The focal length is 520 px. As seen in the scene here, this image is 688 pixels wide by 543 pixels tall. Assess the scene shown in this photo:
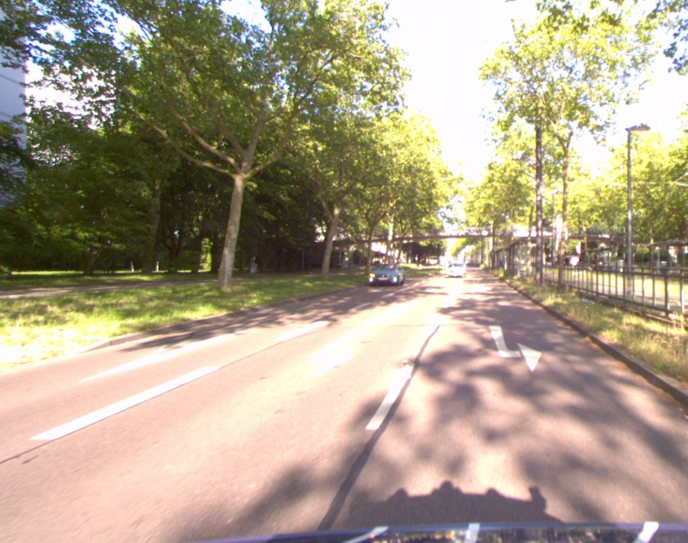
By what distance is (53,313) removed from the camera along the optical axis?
1460 centimetres

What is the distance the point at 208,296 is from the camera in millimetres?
20519

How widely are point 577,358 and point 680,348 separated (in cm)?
165

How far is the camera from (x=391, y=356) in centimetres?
928

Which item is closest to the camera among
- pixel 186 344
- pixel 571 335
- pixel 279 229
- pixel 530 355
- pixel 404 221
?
pixel 530 355

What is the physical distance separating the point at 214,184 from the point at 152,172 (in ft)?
33.4

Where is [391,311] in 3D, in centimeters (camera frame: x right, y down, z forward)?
(172, 130, 1728)

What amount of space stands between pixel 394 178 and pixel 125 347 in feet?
80.9

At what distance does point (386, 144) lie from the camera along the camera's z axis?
91.7 ft

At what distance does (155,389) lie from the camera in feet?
26.5

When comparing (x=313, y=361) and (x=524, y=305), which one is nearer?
(x=313, y=361)

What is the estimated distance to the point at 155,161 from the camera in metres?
29.2

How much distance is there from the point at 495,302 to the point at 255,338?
9583 millimetres

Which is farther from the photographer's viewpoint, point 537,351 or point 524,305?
point 524,305

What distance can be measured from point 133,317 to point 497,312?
9.61 metres

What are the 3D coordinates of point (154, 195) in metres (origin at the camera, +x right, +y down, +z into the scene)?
(-9.13, -3.91, 30.26)

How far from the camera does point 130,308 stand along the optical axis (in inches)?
628

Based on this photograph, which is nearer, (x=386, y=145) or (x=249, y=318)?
(x=249, y=318)

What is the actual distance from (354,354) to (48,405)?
433 centimetres

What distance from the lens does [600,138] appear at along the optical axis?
20.4 metres

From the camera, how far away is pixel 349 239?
261 feet

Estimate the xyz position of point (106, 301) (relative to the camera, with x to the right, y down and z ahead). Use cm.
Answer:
(-654, 86, 1764)

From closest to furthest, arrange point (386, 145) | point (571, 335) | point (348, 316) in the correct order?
point (571, 335), point (348, 316), point (386, 145)
